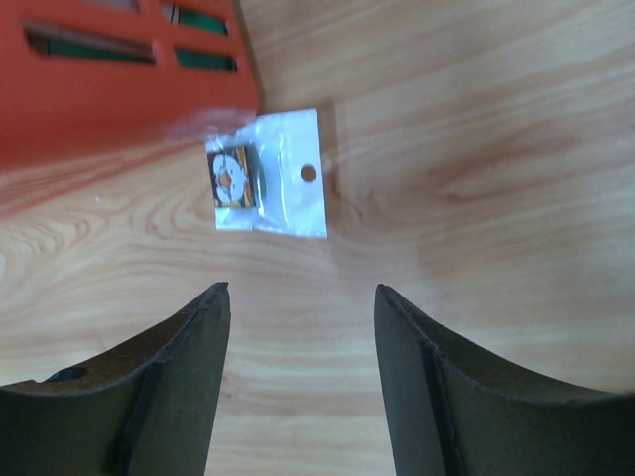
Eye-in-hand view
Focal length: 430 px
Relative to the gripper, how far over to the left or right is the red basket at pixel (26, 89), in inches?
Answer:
left 2.1
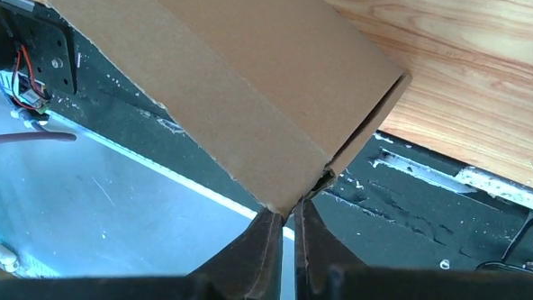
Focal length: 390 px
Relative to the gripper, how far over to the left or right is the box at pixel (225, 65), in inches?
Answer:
left 0.6
